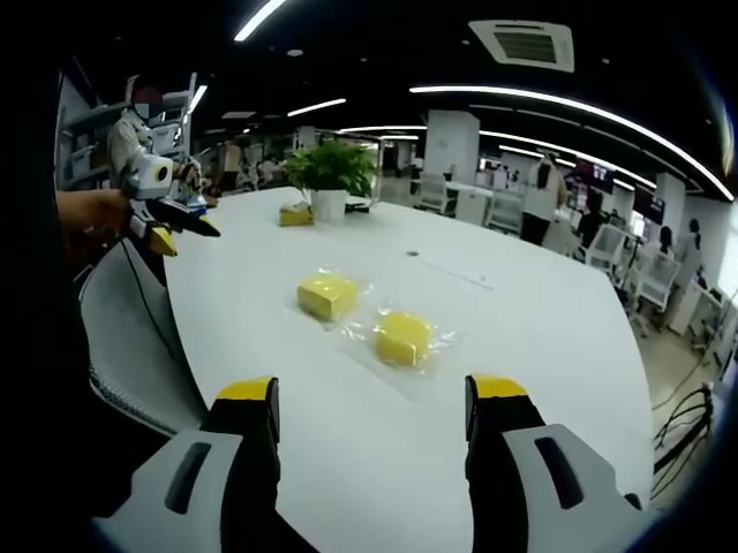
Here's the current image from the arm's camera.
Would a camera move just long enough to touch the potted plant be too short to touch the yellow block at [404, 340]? no
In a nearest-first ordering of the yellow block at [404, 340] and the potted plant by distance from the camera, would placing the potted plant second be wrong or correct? correct
